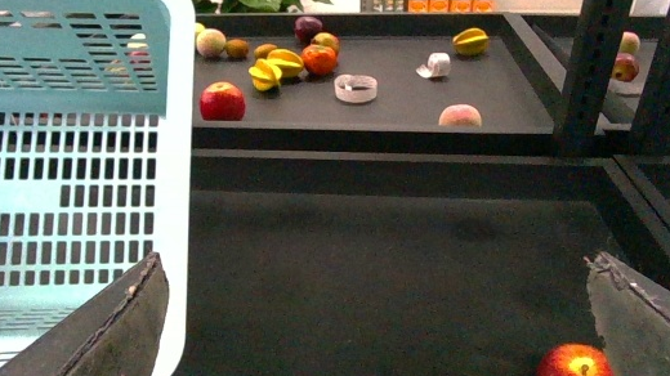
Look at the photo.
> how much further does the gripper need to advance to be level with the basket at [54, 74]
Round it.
33 cm
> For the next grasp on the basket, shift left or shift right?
left
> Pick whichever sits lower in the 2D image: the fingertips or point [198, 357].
point [198, 357]
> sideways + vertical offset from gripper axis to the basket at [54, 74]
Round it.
24 cm left; 9 cm down
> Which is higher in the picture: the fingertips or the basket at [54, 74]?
the basket at [54, 74]
